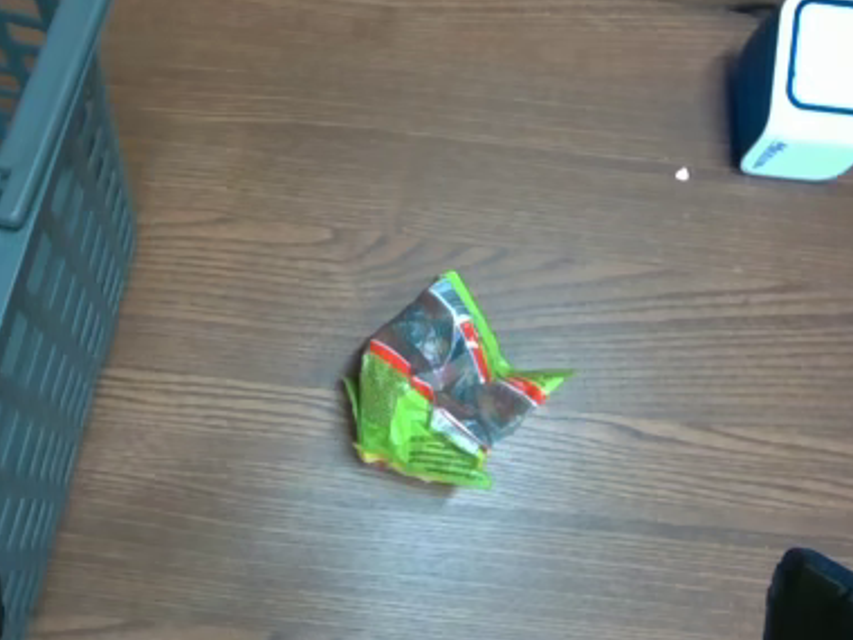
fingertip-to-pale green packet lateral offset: 4.5 cm to the right
